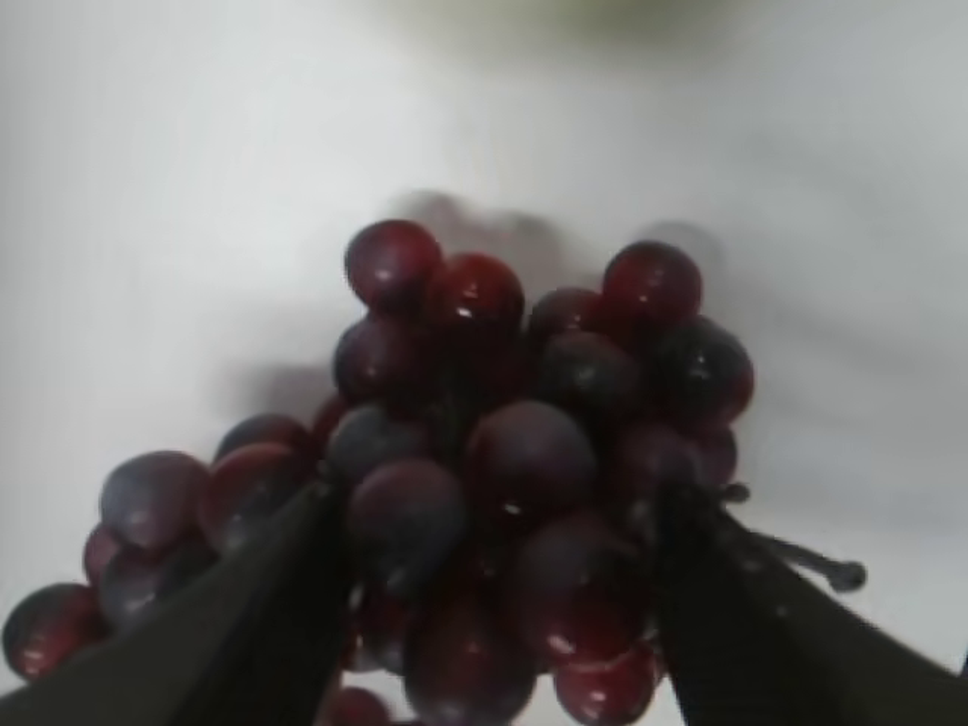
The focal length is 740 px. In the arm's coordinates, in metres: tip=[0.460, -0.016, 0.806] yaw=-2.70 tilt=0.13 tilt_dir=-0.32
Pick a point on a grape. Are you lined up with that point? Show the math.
Grape: pixel (499, 425)
Going straight down, the gripper lands at: (501, 542)
Offset right in the image ≈ -0.001 m
Offset up in the image ≈ 0.021 m
Image right, in the arm's axes = (cos(yaw), sin(yaw)) = (cos(-2.70), sin(-2.70)) = (-0.904, -0.427)
Image up, in the arm's axes = (-sin(yaw), cos(yaw)) = (0.427, -0.904)
Move = offset right * image right + offset up * image up = -0.001 * (-0.904, -0.427) + 0.021 * (0.427, -0.904) = (0.010, -0.019) m
Target = tip + move = (0.460, -0.016) + (0.010, -0.019) = (0.470, -0.035) m
Length of the move = sqrt(0.010^2 + (-0.019)^2) = 0.021 m
Lined up (within 0.02 m)? 0.021 >= 0.02, so no
